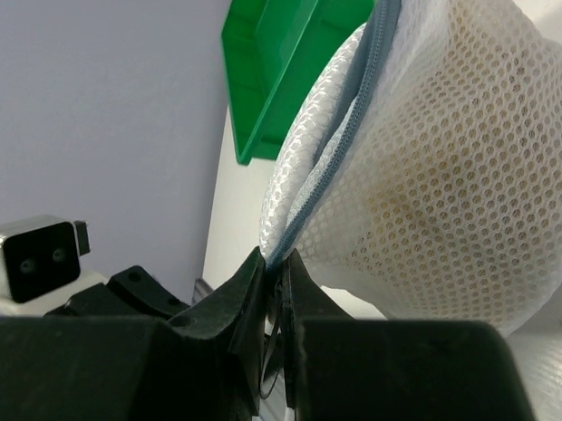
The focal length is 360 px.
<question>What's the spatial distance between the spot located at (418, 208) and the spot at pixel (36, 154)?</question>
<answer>I'd say 76.0 centimeters.</answer>
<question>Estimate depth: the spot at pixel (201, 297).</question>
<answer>Approximately 75.6 centimeters.</answer>
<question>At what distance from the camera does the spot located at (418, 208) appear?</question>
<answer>Estimated at 15.0 centimeters.</answer>
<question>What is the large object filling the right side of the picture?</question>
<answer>A white mesh bag</answer>
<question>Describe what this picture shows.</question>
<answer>A black gripper holds a white mesh bag with grey-blue trim over a pale surface, with a green container behind it.</answer>
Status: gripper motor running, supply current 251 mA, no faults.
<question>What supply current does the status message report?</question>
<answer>The reported supply current is 251 mA.</answer>
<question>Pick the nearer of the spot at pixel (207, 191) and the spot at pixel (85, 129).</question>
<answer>It's the spot at pixel (85, 129).</answer>
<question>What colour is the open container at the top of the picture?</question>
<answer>The container is green.</answer>
